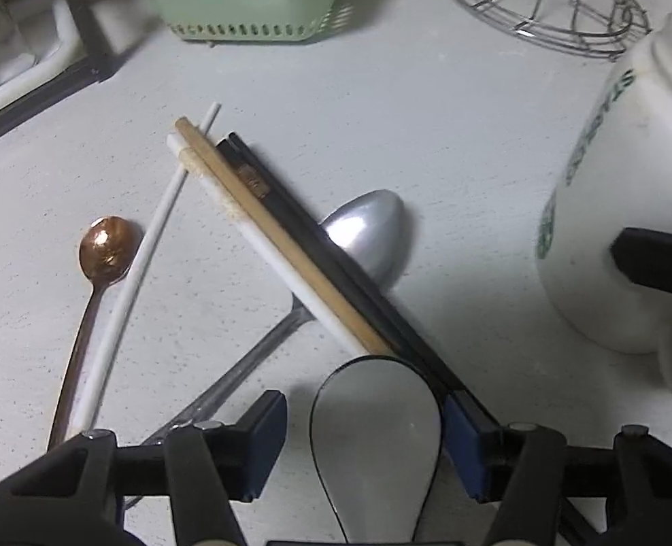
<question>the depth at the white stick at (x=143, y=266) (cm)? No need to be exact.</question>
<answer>22 centimeters</answer>
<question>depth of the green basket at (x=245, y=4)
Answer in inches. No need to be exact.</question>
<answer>10 inches</answer>
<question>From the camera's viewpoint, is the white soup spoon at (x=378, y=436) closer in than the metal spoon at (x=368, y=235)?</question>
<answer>yes</answer>
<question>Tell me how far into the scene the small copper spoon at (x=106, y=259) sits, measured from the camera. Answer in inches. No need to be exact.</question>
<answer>8 inches</answer>
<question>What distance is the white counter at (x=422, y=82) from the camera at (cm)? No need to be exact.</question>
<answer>27 centimeters</answer>
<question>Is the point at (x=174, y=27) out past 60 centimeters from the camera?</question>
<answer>no</answer>
